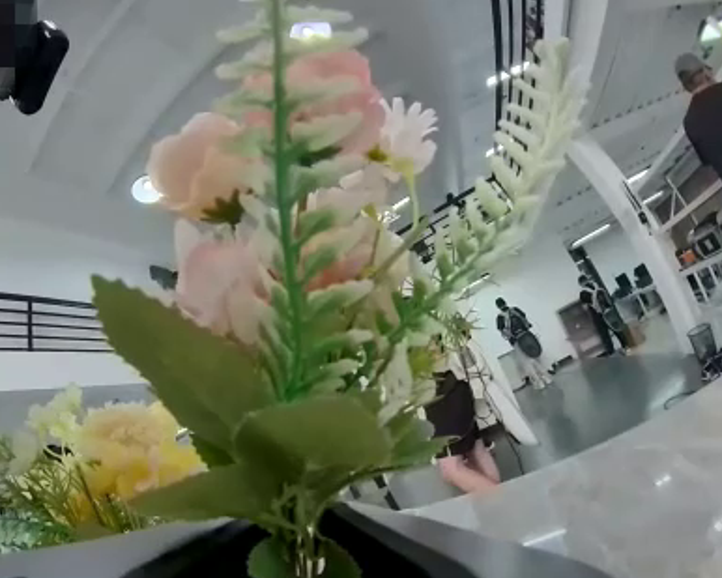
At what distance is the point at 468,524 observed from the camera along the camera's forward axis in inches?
13.78

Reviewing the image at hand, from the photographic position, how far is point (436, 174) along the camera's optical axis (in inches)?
230.58

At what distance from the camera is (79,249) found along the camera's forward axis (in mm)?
2816

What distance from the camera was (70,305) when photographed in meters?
2.40

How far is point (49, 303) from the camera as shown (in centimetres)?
218.2

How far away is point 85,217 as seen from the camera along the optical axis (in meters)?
3.02

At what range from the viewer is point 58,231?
8.591 feet

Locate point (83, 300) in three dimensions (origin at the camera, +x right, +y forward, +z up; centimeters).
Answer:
(-353.8, 262.2, 5.5)

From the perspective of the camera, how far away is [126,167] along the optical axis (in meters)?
3.40

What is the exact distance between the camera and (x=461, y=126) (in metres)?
4.98
